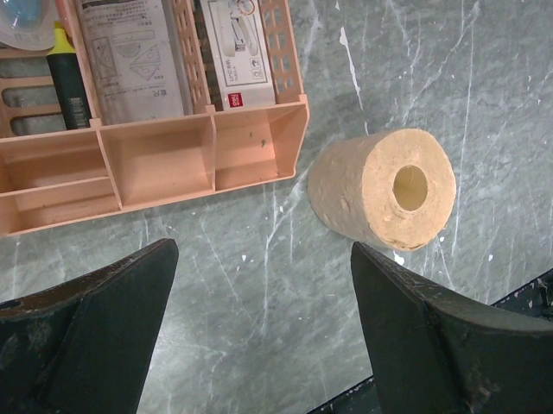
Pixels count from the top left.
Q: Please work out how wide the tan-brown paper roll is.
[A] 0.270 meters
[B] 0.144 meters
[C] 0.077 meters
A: B
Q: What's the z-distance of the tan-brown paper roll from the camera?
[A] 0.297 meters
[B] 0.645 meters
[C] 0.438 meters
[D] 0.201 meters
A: A
